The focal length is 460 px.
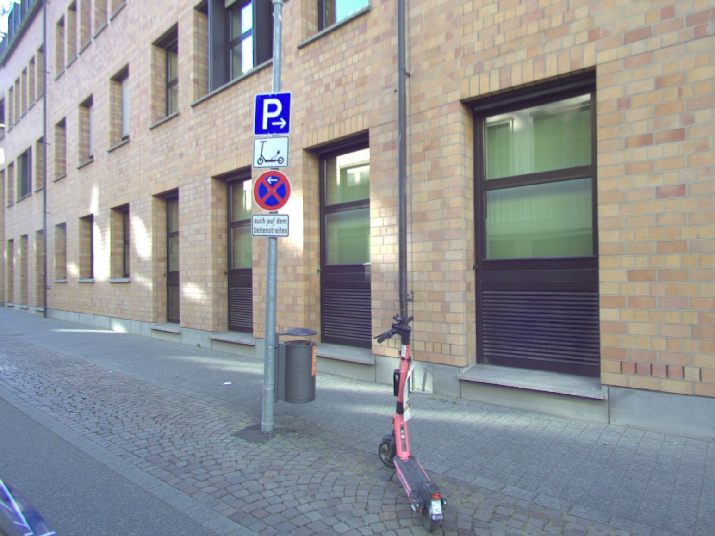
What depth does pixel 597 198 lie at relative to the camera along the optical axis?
5049mm

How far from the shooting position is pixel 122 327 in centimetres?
1307

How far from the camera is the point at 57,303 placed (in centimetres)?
1782

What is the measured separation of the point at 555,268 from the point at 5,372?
8.64 metres

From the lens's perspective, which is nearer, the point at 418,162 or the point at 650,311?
the point at 650,311

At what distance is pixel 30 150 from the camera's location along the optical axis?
69.7 feet

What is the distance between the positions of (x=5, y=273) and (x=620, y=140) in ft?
95.3

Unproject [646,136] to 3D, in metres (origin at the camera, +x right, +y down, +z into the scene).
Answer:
(2.74, -1.21, 4.26)

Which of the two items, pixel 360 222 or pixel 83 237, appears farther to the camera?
pixel 83 237

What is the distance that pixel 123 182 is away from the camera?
13.1m

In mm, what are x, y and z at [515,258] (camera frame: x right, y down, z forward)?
(1872, -110, 5390)

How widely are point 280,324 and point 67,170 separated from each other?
44.2 ft

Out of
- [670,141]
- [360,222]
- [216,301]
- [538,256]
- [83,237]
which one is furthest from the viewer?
[83,237]

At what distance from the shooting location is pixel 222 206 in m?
9.79

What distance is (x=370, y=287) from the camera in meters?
6.93

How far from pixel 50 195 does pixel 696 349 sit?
21.1m

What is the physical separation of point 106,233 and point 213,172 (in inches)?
254

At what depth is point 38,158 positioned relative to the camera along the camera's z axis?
2031cm

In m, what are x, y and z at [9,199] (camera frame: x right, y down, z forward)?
(-17.93, -3.45, 24.52)

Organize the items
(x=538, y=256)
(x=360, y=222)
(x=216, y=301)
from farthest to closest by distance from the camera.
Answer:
(x=216, y=301)
(x=360, y=222)
(x=538, y=256)

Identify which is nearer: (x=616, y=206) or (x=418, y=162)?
(x=616, y=206)

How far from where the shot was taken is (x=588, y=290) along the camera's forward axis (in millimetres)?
4902

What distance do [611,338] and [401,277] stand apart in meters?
2.53
